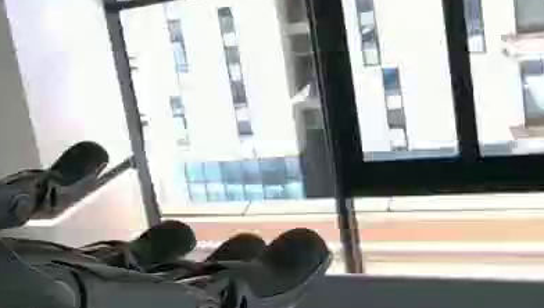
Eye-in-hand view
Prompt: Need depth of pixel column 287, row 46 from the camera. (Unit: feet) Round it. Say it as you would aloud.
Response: twelve feet

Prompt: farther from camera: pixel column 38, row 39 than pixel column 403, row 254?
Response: no

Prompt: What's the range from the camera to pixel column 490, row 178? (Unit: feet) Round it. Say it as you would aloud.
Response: eleven feet

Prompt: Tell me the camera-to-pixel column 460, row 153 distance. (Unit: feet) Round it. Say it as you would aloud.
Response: eleven feet

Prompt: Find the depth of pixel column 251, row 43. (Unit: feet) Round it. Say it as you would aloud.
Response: twelve feet

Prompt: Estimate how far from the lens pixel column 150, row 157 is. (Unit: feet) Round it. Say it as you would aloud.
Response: fourteen feet

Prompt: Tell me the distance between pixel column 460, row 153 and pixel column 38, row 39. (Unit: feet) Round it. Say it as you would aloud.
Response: eight feet

